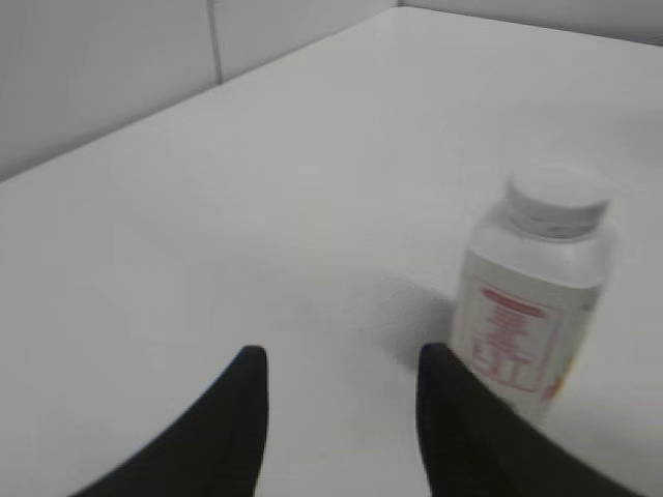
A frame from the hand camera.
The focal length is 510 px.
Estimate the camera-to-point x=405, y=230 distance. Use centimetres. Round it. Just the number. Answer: 37
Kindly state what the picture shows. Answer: The picture shows a white bottle with a red-marked label on a pale surface, with two dark gripper fingers in the foreground.
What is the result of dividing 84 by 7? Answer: The result is 12.
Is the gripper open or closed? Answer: The gripper is open.
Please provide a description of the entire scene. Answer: A white bottle with a white cap and a pale label bearing red markings stands on a plain, light-coloured surface. Two dark gripper fingers extend into view from the bottom edge, and the bottle is located towards the right. The surroundings are pale and largely empty, and the image is somewhat blurry.
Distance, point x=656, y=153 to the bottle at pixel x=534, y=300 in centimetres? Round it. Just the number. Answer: 32
